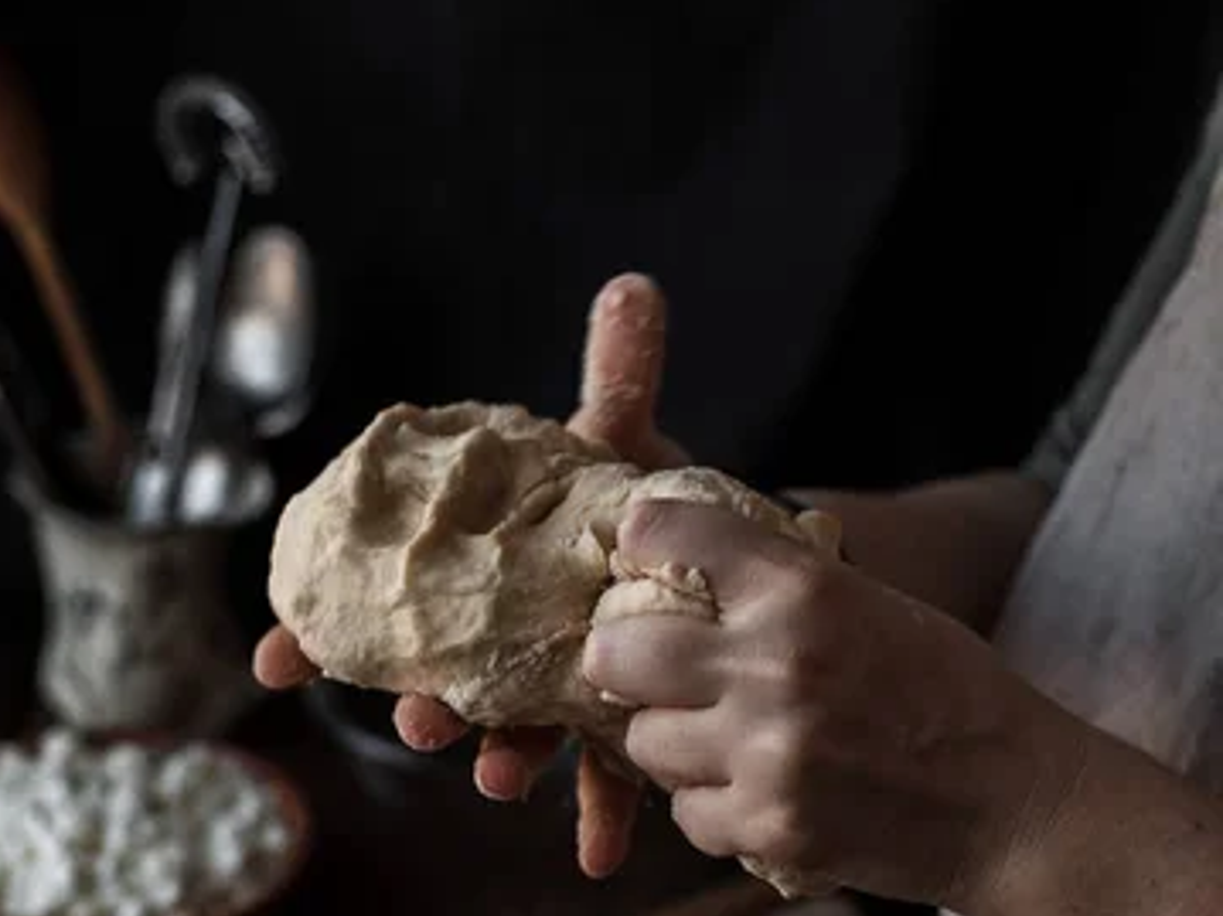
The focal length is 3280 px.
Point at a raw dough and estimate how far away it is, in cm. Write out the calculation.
Pixel: (482, 563)
Endpoints: (277, 570), (836, 543)
Apparent size = sqrt((836 - 277)^2 + (570 - 543)^2) = 560 px
Physical size: about 16.6 cm
Distance from the camera = focal length * physical size / apparent size = 3280 * 16.6 / 560 = 97.2 cm
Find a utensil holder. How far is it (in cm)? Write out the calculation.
Pixel: (137, 624)
Endpoints: (18, 478), (216, 733)
Apparent size = sqrt((216 - 18)^2 + (733 - 478)^2) = 323 px
Physical size: about 14.5 cm
Distance from the camera = focal length * physical size / apparent size = 3280 * 14.5 / 323 = 147.2 cm
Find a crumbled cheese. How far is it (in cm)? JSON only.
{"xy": [114, 835], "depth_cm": 133.5}
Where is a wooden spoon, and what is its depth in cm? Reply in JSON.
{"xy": [22, 202], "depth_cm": 145.4}
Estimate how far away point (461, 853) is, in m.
1.424
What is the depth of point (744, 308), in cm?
137.7
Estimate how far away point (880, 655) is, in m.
0.892
